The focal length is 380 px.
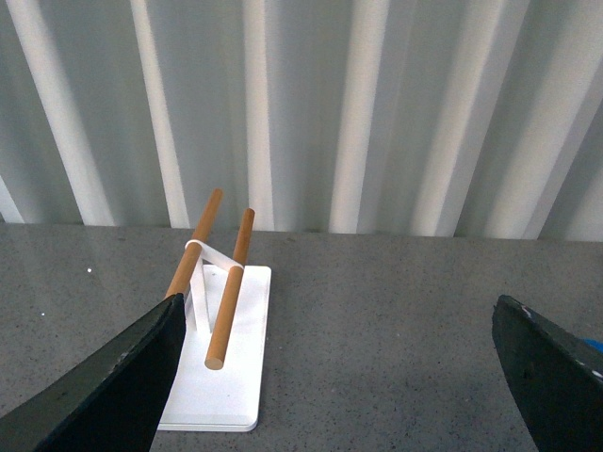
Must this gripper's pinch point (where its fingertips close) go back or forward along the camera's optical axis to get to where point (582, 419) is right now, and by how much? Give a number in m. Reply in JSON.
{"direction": "back", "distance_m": 0.029}

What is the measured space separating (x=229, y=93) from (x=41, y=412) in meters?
0.586

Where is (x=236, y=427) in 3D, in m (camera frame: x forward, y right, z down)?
(0.365, -0.063, 0.191)

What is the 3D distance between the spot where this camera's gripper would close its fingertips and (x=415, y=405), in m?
0.353

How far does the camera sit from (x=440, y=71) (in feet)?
1.834

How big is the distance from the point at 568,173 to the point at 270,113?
0.532 m

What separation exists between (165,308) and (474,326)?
1.631 feet

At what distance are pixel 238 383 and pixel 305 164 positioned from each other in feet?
1.220

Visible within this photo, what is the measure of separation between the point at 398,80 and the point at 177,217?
16.93 inches

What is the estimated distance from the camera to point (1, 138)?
0.591 meters

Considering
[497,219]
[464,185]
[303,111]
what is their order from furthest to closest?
[497,219]
[464,185]
[303,111]

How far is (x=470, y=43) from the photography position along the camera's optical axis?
0.521 meters

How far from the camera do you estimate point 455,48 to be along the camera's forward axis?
21.12 inches

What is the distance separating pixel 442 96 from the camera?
1.892 feet

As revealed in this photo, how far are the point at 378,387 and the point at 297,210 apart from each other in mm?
354

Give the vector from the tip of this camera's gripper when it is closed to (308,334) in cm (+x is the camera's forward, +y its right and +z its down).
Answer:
(37.3, 0.0, 10.8)

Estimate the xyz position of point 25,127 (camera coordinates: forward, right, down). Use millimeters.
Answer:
(605, -448, -170)

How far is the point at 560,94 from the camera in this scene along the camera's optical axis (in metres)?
0.552

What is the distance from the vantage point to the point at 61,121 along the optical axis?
1.826 ft

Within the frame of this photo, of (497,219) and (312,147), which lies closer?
(312,147)

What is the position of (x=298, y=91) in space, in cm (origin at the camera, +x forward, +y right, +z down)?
(56.0, -0.5, -20.9)

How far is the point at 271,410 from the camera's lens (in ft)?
1.263

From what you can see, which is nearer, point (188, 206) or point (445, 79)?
point (445, 79)

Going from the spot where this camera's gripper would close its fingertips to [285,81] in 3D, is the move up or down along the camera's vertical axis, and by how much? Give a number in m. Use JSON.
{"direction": "up", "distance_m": 0.238}

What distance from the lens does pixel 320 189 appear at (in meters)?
0.679

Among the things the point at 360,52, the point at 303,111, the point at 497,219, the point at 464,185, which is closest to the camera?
the point at 360,52

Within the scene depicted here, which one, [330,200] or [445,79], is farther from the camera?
[330,200]
